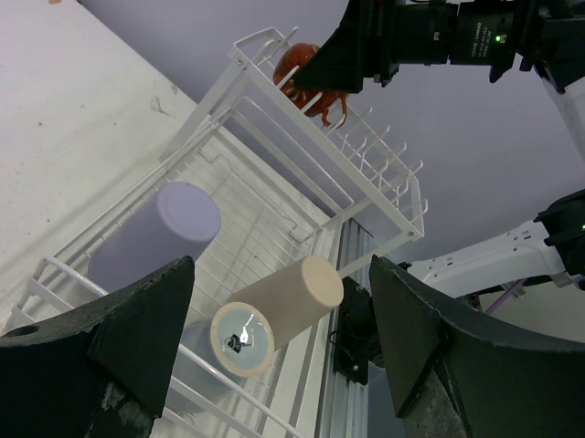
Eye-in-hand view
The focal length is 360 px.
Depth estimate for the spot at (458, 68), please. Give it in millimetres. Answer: 625 millimetres.
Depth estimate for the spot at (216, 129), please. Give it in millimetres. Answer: 593 millimetres.
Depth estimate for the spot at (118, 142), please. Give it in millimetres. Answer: 513 millimetres.
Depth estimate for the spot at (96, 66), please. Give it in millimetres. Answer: 566 millimetres.
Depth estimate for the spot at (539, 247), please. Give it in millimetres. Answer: 444 millimetres.
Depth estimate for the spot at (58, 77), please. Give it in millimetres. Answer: 502 millimetres.
